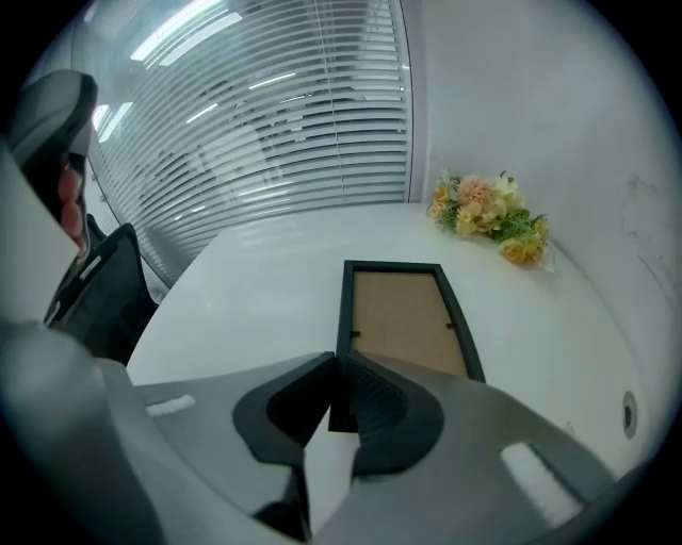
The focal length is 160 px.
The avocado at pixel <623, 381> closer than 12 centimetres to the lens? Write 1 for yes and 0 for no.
This image doesn't seem to have an avocado in it.
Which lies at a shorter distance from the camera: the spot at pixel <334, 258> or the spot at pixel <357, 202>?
The spot at pixel <334, 258>.
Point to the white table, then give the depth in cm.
<245, 287>, 20.9 centimetres
